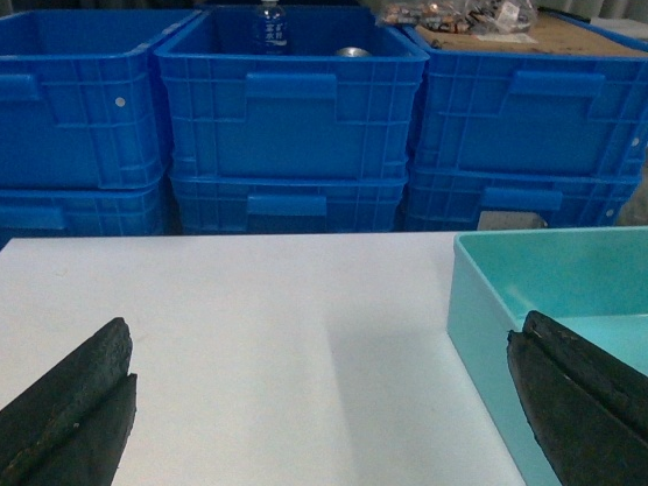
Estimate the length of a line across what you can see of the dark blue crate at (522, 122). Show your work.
Actual span ≈ 15.7 cm
Edge pixels: (520, 172), (527, 54)
Span in pixels = √((527 - 520)² + (172 - 54)²) = 118 px
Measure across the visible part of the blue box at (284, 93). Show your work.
Actual span ≈ 28.9 cm
Edge pixels: (169, 93), (414, 93)
Span in pixels = 414 - 169 = 245 px
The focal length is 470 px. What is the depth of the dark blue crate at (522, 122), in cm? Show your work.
Distance from the camera = focal length · actual span / span in pixels = 470 · 15.7 / 118 = 62.5 cm
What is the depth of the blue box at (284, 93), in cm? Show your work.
Distance from the camera = focal length · actual span / span in pixels = 470 · 28.9 / 245 = 55.4 cm
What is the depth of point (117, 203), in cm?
57.2
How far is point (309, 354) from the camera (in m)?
0.424
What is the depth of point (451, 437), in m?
0.352
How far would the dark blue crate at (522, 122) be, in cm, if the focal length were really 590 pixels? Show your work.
Distance from the camera = focal length · actual span / span in pixels = 590 · 15.7 / 118 = 78.5 cm
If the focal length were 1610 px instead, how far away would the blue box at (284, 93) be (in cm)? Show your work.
Distance from the camera = focal length · actual span / span in pixels = 1610 · 28.9 / 245 = 189.9 cm
